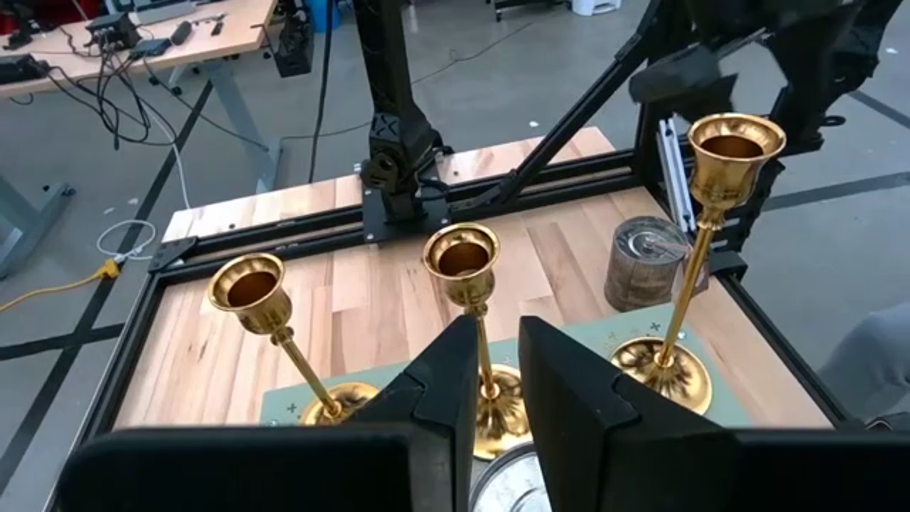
gripper-frame up/down to the gold candle stick holder near (x=737, y=141): up 1.5 inches
the gold stem near (x=282, y=339) left-right offset from the gripper axis: left 3.7 inches
TCP lateral offset to the gold candle stick holder near (x=737, y=141): right 3.9 inches
TCP approach distance the gold candle stick holder near (x=737, y=141): 3.4 inches
fingertips to the gold stem near (x=282, y=339) along approach axis: 3.6 inches
